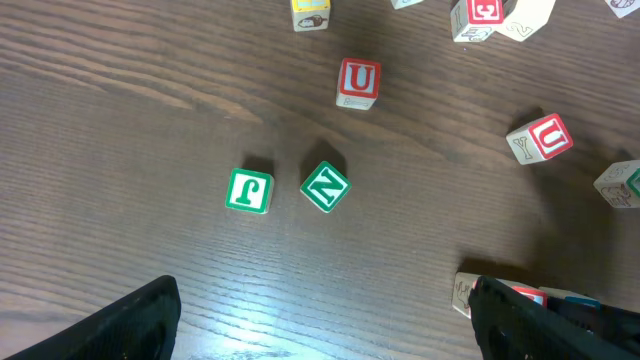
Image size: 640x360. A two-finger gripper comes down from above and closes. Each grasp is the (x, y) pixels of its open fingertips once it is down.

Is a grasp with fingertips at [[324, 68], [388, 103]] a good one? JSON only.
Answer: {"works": true}

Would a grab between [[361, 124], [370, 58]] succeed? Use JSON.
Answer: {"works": true}

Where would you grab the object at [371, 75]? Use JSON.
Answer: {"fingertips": [[324, 84], [385, 94]]}

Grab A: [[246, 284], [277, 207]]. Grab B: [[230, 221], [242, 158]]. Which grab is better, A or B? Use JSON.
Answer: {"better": "B", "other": "finger_hits_object"}

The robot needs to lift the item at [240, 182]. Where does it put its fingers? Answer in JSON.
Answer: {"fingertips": [[221, 186], [285, 198]]}

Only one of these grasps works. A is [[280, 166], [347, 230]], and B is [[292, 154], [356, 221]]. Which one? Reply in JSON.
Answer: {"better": "B", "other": "blocked"}

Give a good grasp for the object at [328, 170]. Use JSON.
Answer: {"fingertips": [[301, 167], [347, 209]]}

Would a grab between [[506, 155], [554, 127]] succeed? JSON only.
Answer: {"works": true}

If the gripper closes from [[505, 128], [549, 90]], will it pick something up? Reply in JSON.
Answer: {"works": false, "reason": "slips"}

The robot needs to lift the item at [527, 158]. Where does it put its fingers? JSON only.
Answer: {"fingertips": [[513, 176], [544, 107]]}

